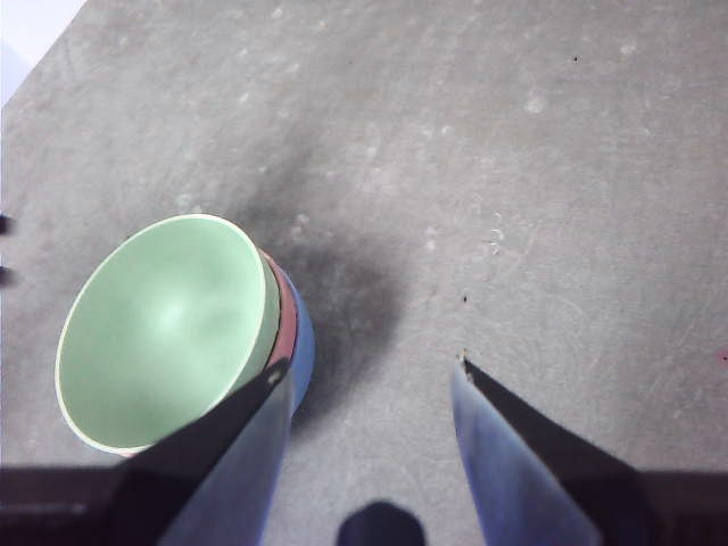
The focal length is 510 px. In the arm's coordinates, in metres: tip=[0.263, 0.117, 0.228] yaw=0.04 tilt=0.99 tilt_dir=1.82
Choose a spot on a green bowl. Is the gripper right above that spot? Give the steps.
Green bowl: pixel (171, 327)
Where the gripper would land: (478, 508)
Offset right in the picture ~ -0.195 m
Offset up in the picture ~ 0.117 m
Picture right, in the arm's axes = (cos(yaw), sin(yaw)) = (cos(0.04), sin(0.04)) = (0.999, 0.040)
Picture up, in the arm's axes = (-sin(yaw), cos(yaw)) = (-0.040, 0.999)
Move = offset right * picture right + offset up * picture up = -0.195 * (0.999, 0.040) + 0.117 * (-0.040, 0.999) = (-0.199, 0.109) m
Target = tip + move = (0.263, 0.117) + (-0.199, 0.109) = (0.064, 0.226) m
Distance to move = sqrt((-0.199)**2 + 0.109**2) = 0.227 m
Lined up (within 0.02 m)? 0.227 >= 0.02, so no
